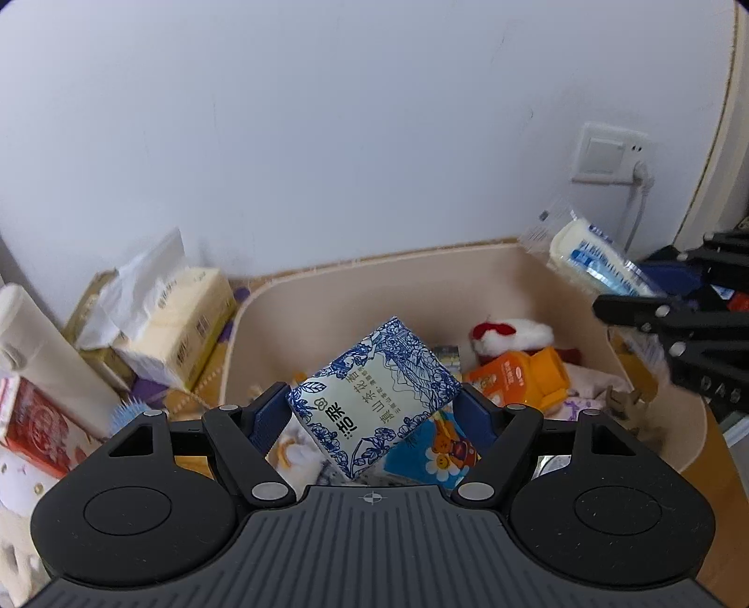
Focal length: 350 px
If depth is the z coordinate along the optical axis, pointing away from the lens, is the depth of the orange bottle at (537, 380) higher than that of the blue-patterned tissue pack?
Yes.

Suppose this picture is shown in a mirrored, selfie-style preview. Does the blue-patterned tissue pack appear on the left or right side of the orange bottle at (537, 380)?
Right.

In a depth visualization where nearer surfaces are drawn brighter, which would appear brighter, the blue-patterned tissue pack or the orange bottle at (537, 380)?
The blue-patterned tissue pack.

Using column numbers that increase to the right, is the column of the orange bottle at (537, 380) the smaller number compared with the blue-patterned tissue pack?
No.

